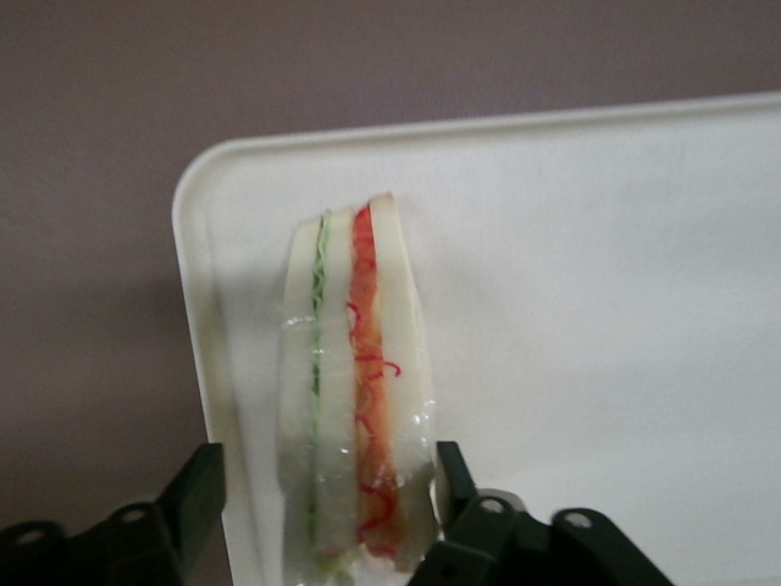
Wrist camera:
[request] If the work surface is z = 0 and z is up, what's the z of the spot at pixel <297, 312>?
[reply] 51 mm.
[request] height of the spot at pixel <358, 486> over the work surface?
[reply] 85 mm.
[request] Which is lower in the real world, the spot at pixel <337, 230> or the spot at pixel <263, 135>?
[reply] The spot at pixel <263, 135>.
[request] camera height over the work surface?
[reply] 223 mm.
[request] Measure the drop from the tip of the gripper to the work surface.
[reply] 70 mm.
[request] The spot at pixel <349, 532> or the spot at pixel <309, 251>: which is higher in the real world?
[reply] The spot at pixel <349, 532>.
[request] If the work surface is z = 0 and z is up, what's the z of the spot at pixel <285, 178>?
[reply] 0 mm.
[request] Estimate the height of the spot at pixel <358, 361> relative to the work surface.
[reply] 67 mm.
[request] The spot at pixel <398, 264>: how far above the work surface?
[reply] 40 mm.
